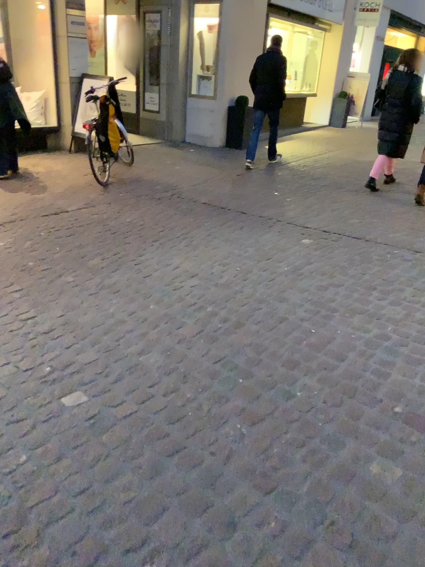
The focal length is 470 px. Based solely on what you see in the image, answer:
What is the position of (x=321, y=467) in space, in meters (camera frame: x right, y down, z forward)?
(0.38, 0.66, 1.63)

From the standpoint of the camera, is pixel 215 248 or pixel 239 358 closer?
pixel 239 358

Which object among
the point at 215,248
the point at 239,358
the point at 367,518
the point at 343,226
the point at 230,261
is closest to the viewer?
the point at 367,518

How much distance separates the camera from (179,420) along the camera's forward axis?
1.84 m

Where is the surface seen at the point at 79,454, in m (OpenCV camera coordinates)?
(-0.47, 0.63, 1.67)

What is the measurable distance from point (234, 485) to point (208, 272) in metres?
1.89

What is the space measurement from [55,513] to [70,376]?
29.4 inches

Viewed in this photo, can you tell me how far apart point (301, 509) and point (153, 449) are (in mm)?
555

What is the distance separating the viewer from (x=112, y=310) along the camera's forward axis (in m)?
2.75

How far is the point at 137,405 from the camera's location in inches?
76.0

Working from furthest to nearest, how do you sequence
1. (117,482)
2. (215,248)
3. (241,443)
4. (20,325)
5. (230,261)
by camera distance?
(215,248), (230,261), (20,325), (241,443), (117,482)

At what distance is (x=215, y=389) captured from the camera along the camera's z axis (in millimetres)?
2033

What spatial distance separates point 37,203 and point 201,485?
4.12 m

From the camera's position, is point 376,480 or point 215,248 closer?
point 376,480

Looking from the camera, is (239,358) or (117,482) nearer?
(117,482)

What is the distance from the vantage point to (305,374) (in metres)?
2.15

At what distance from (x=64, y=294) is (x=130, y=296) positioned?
42cm

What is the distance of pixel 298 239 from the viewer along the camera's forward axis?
397 cm

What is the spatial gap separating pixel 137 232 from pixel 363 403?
8.71ft

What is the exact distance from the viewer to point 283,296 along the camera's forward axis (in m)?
2.93

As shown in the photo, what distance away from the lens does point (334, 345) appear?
2393 millimetres

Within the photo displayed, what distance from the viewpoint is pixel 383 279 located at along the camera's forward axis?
3.18 meters

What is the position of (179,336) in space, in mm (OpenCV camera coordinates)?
(-170, 312, 2463)
